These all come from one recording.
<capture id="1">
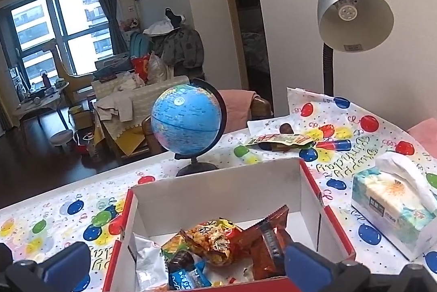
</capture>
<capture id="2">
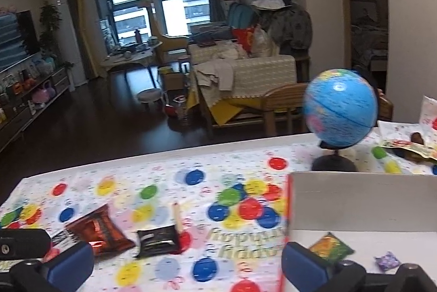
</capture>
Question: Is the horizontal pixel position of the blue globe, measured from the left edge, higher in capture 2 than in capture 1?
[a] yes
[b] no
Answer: a

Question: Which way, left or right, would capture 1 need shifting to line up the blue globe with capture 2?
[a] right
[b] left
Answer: a

